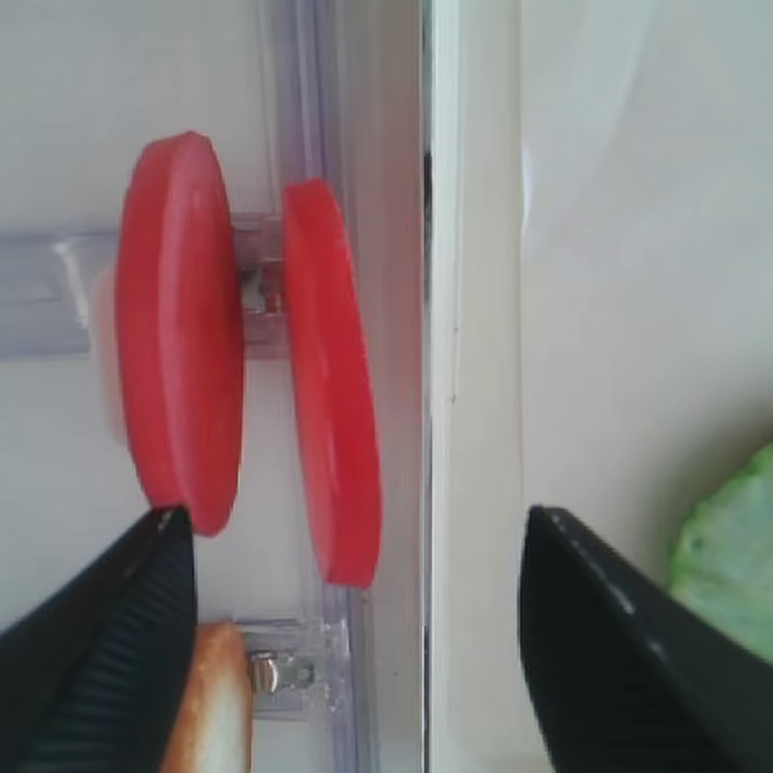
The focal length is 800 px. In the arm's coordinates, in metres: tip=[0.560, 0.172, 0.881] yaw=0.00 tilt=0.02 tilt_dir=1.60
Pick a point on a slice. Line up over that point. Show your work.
Slice: at (770, 555)
Where the gripper would land: (356, 493)
Offset right in the picture ~ 0.112 m
Offset up in the picture ~ -0.057 m
Picture right, in the arm's axes = (cos(yaw), sin(yaw)) = (cos(0.00), sin(0.00)) = (1.000, 0.000)
Picture up, in the arm's axes = (-sin(yaw), cos(yaw)) = (0.000, 1.000)
Move = offset right * picture right + offset up * picture up = 0.112 * (1.000, 0.000) + (-0.057) * (0.000, 1.000) = (0.112, -0.057) m
New position = tip + move = (0.560, 0.172) + (0.112, -0.057) = (0.672, 0.115) m
Distance to move = sqrt(0.112**2 + (-0.057)**2) = 0.126 m
Lined up before moving (within 0.02 m)? 0.126 >= 0.02, so no
